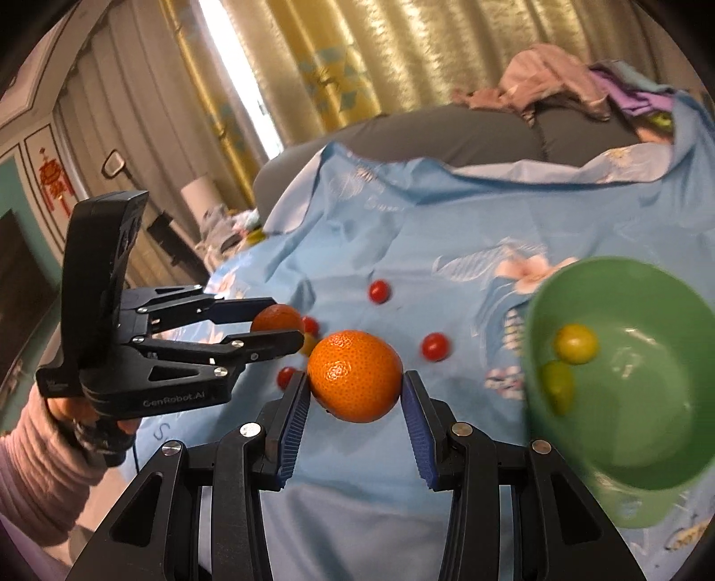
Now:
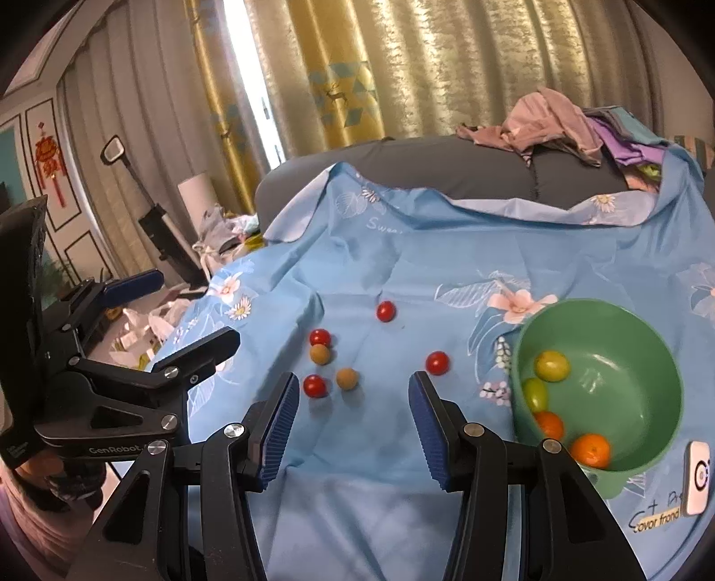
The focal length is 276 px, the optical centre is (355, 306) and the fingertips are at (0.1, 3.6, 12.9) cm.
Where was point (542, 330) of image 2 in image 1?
[560, 299]
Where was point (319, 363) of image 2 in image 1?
[306, 354]
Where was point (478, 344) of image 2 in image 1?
[486, 321]
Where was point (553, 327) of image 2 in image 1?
[574, 295]
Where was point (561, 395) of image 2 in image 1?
[588, 381]
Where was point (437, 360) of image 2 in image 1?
[435, 343]
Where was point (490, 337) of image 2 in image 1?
[499, 312]
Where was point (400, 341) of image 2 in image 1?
[396, 323]
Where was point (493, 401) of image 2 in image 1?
[500, 393]
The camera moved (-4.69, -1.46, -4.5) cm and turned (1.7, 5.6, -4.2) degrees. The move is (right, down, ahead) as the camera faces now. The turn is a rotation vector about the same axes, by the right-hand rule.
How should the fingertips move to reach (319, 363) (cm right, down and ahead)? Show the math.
In image 1: (306, 354)
Lens distortion: small
Corrected for the turn = (306, 354) rotated by (-1.7, -5.6, 4.2) degrees = (273, 359)
Disparity in x = 273 − 319 = -46 px
Pixels from centre = 273 − 355 = -82 px
Depth = (focal length × move right − pixels from centre × move ahead) / disparity = (276 × (-4.69) − (-82) × (-4.5)) / (-46) = (-1294.44 − 369) / (-46) = -1663.44 / (-46) = 36.2 cm
Right of the camera ≈ -4.8 cm
Down from the camera ≈ 7.6 cm
Offset = (right, down, depth) − fingertips = (-4.8, 7.6, 36.2) − (0.1, 3.6, 12.9) = (-4.9, 4.0, 23.3) cm
Between the fingers? no
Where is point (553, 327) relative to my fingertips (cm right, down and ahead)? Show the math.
In image 1: (574, 295)
Lens distortion: noticeable, but triangulation still works here
Corrected for the turn = (574, 295) rotated by (-1.7, -5.6, 4.2) degrees = (533, 318)
Disparity in x = 533 − 553 = -20 px
Pixels from centre = 533 − 355 = 178 px
Depth = (focal length × move right − pixels from centre × move ahead) / disparity = (276 × (-4.69) − 178 × (-4.5)) / (-20) = (-1294.44 − (-801)) / (-20) = -493.44 / (-20) = 24.7 cm
Right of the camera ≈ 21.8 cm
Down from the camera ≈ 2.2 cm
Offset = (right, down, depth) − fingertips = (21.8, 2.2, 24.7) − (0.1, 3.6, 12.9) = (21.7, -1.4, 11.8) cm
Between the fingers? no
